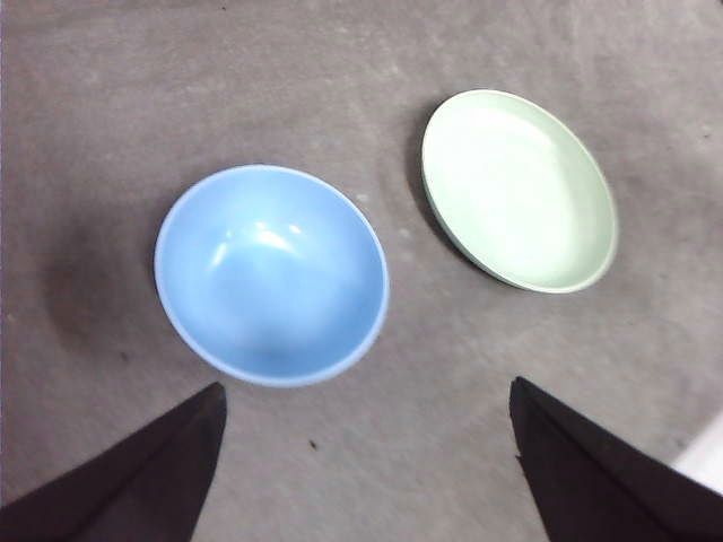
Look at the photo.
- As pictured, is the plate seen at (521, 190) to the right or the left of the gripper fingers?
- right
- From the gripper's fingertips, is the bowl seen at (270, 276) farther than 60 cm away in a straight line?
- no
- Toward the bowl seen at (270, 276), does the plate seen at (521, 190) need to move up or down in the image?
- down
- moving the gripper 22 cm forward: do the fingertips end up short of the plate seen at (521, 190)?
- yes
